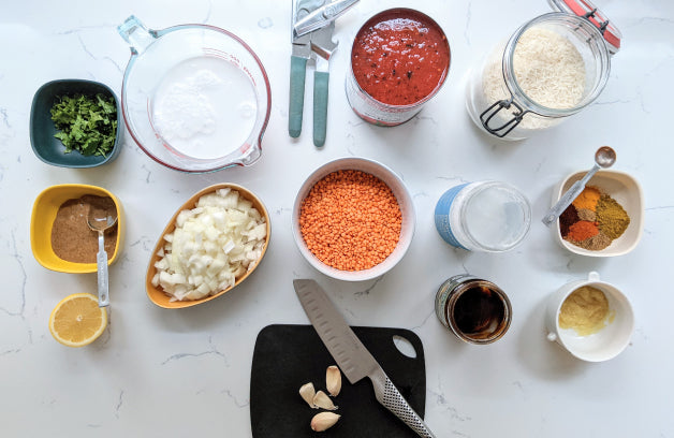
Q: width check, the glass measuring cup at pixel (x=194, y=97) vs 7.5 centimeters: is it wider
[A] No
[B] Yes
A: B
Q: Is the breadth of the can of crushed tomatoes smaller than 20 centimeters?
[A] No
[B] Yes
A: B
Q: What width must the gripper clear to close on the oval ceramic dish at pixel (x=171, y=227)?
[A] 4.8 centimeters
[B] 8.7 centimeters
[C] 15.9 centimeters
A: B
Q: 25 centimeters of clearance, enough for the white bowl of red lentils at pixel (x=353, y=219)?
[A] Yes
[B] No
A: A
